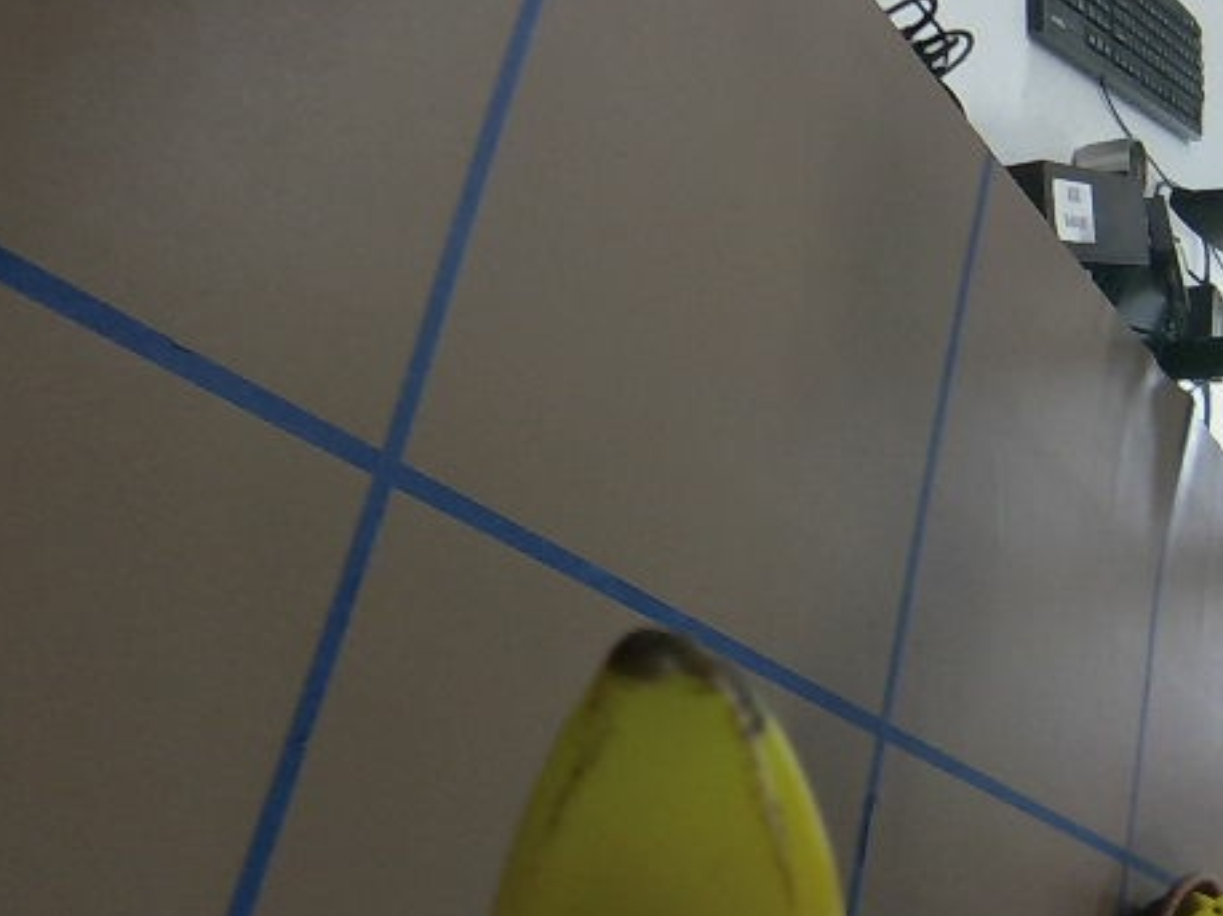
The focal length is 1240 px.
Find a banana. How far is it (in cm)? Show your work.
Position in the image: (668, 882)
Endpoints: (522, 823), (821, 823)
Apparent span = 821 - 522 = 299 px
Real span ~ 3.3 cm
Distance from the camera = focal length * real span / apparent span = 1240 * 3.3 / 299 = 13.7 cm
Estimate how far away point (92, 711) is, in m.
0.38
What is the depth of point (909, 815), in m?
0.71
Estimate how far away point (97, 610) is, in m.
0.39
